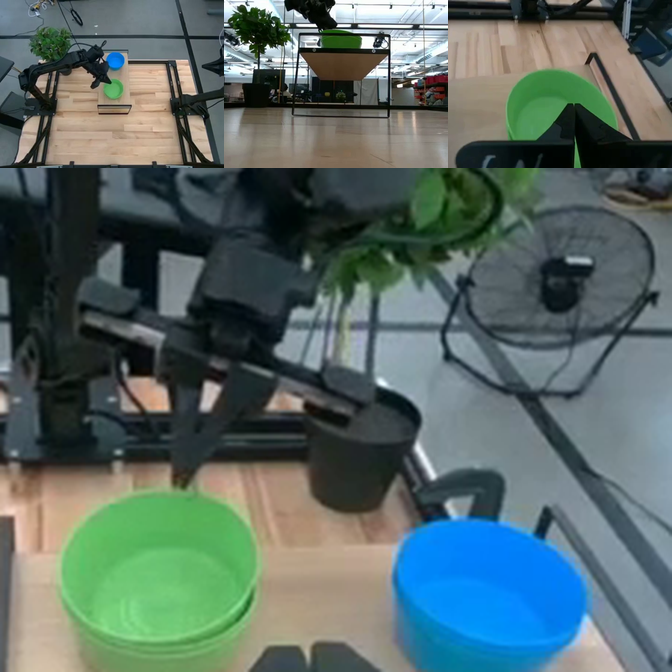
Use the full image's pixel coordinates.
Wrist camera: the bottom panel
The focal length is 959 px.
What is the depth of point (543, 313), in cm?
286.7
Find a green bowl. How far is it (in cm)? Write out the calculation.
Location: (160, 588)
Opposite edges: (63, 568), (257, 568)
Size in the image = 257 - 63 = 194 px
Actual size ≈ 12.1 cm
Depth = focal length * actual size / size in the image = 959 * 12.1 / 194 = 59.8 cm
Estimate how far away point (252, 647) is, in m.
0.615
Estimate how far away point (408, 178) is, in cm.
53.1
